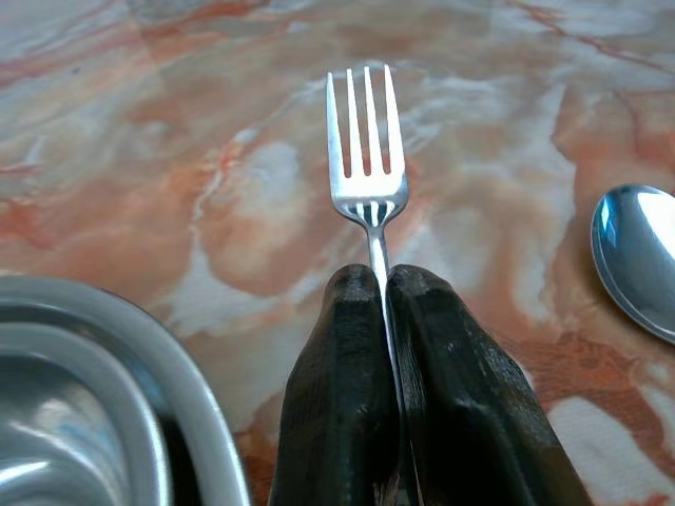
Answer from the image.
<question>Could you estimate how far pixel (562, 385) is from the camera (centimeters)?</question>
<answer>12.6 centimeters.</answer>
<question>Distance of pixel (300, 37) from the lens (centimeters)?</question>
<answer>32.4 centimeters.</answer>
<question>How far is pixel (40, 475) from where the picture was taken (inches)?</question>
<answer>4.7 inches.</answer>
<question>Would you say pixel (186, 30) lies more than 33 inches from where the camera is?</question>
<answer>No.</answer>
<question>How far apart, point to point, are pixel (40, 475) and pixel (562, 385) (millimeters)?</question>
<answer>153 millimeters.</answer>
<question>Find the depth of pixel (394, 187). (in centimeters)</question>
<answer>12.6 centimeters.</answer>
